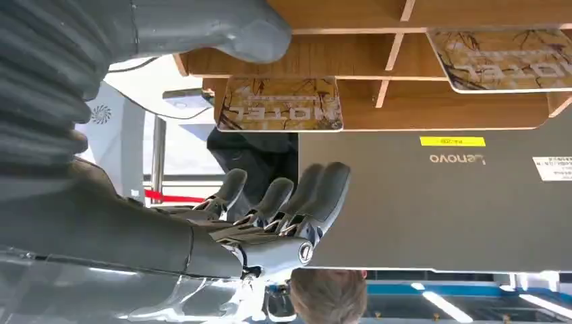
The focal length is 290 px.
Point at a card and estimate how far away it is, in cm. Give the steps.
Pixel: (280, 104)
Edge pixels: (223, 103), (340, 104)
Size in the image = sqrt((340 - 223)^2 + (104 - 103)^2) = 117 px
Actual size: about 5.5 cm
Distance = focal length * actual size / size in the image = 290 * 5.5 / 117 = 13.6 cm
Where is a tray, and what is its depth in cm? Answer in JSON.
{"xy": [330, 57], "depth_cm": 15.1}
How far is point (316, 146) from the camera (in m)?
0.345
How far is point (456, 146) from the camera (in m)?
0.338
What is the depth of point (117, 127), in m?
1.550
